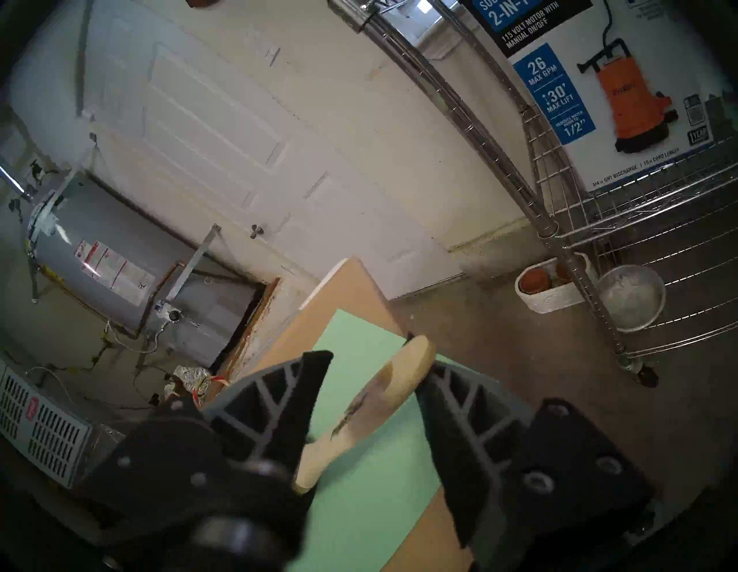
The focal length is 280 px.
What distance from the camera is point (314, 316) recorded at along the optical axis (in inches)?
14.38

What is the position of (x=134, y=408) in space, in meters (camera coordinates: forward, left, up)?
(1.576, 1.529, -0.865)

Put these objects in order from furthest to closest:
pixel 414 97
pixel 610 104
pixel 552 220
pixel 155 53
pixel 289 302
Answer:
pixel 289 302 > pixel 155 53 > pixel 414 97 > pixel 552 220 > pixel 610 104

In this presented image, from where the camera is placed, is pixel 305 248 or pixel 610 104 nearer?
pixel 610 104

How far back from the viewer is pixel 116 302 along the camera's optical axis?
1.346 metres

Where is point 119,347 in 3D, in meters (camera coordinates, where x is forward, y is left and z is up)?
(1.649, 1.675, -0.472)

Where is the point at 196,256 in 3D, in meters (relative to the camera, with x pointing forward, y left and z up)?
(1.503, 0.951, 0.121)

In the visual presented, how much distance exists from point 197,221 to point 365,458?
68.80 inches

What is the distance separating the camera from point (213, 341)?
4.918ft

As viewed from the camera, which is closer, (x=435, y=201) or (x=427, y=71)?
(x=427, y=71)

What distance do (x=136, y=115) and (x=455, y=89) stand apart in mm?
1360

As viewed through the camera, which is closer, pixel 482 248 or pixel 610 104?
pixel 610 104

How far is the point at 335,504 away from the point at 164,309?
1.598 metres

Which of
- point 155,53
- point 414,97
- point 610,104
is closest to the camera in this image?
point 610,104

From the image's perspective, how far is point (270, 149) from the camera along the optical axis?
105.6 cm

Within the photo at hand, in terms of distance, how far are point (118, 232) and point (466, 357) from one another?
1881 mm

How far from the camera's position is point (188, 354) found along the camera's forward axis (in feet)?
5.116

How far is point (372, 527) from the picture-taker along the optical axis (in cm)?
12.6

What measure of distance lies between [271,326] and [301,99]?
121.3cm

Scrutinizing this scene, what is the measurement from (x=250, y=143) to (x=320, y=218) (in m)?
0.426

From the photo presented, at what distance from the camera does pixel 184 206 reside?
147.8 centimetres

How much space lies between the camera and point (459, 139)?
789 mm

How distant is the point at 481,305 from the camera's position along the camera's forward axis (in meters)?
1.159
